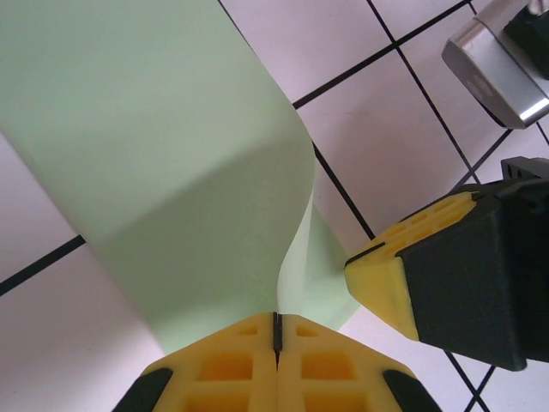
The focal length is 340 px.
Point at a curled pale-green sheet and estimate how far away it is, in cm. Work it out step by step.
Position in the image: (143, 113)
Opposite edges: (78, 230), (276, 86)
Size in the image = √((276 − 78)² + (230 − 86)²) = 245 px
Physical size ≈ 11.6 cm
Distance from the camera = focal length × physical size / size in the image = 340 × 11.6 / 245 = 16.1 cm
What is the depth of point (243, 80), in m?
0.171
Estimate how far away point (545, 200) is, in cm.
10.5
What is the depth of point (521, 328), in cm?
11.6
